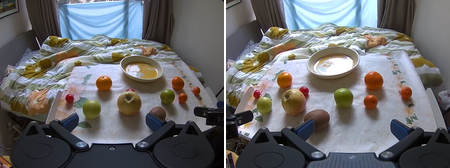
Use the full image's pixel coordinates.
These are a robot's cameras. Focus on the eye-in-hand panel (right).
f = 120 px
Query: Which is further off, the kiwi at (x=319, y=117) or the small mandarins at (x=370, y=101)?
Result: The small mandarins.
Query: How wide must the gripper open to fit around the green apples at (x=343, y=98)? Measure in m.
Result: ~0.049 m.
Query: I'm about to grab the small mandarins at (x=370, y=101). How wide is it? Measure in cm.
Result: ~3.7 cm.
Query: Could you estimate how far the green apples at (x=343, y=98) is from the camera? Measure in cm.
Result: ~29.2 cm.
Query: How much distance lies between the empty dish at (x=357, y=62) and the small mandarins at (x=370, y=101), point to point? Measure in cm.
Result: ~18.0 cm.
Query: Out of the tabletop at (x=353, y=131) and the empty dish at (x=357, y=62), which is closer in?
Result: The tabletop.
